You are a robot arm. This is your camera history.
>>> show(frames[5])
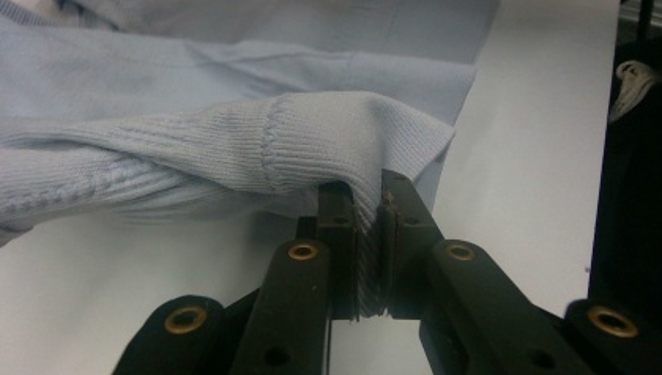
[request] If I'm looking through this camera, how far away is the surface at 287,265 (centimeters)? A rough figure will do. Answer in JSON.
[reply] {"value_cm": 7}
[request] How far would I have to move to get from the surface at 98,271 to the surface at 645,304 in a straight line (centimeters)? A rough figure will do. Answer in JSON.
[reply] {"value_cm": 28}
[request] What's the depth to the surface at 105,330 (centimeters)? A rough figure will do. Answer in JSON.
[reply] {"value_cm": 17}
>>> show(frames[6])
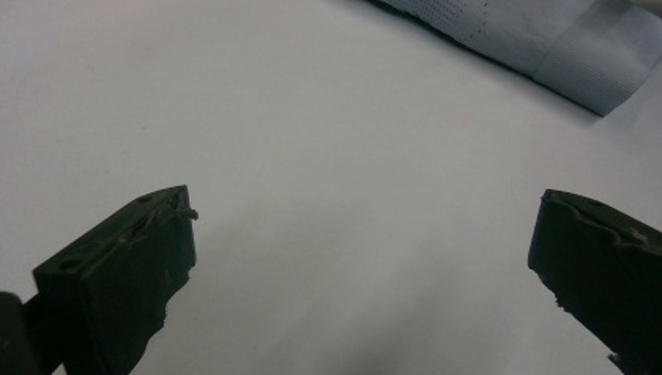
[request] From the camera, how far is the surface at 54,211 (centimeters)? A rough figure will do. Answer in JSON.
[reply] {"value_cm": 16}
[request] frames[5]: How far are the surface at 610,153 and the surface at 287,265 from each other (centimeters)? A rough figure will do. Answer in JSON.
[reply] {"value_cm": 24}
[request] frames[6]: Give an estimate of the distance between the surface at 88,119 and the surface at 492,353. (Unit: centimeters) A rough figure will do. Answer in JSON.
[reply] {"value_cm": 24}
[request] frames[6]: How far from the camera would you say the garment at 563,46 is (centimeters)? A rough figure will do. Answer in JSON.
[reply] {"value_cm": 23}
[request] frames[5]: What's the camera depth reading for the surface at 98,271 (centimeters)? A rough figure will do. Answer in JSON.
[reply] {"value_cm": 18}
